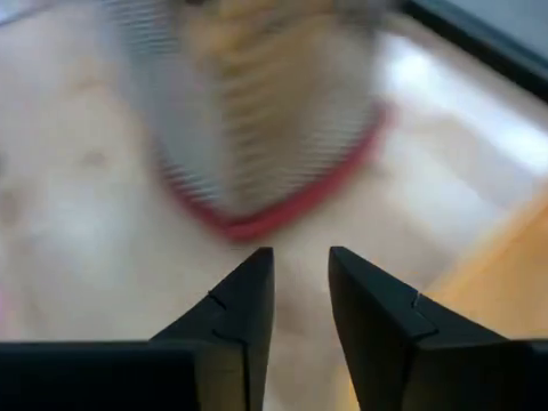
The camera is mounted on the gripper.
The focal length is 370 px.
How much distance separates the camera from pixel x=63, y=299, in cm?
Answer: 22.6 centimeters.
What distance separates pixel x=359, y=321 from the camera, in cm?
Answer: 8.1 centimeters.
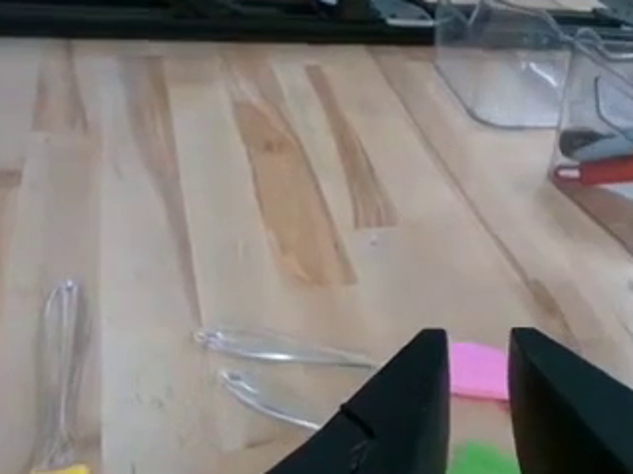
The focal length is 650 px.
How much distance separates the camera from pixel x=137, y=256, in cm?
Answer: 37.7 centimeters.
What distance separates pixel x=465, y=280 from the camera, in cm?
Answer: 37.9 centimeters.
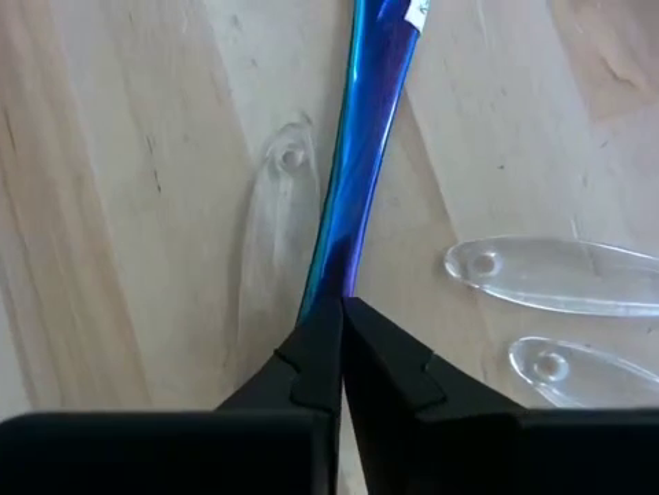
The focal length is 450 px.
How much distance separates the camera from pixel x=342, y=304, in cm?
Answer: 10.1 centimeters.
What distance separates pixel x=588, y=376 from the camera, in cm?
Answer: 10.1 centimeters.
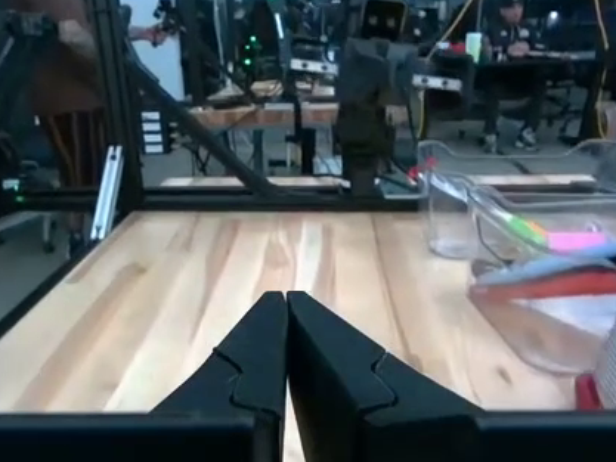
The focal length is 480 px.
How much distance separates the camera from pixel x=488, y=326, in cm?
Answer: 46.2 centimeters.
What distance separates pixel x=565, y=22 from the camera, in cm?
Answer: 408.5 centimeters.
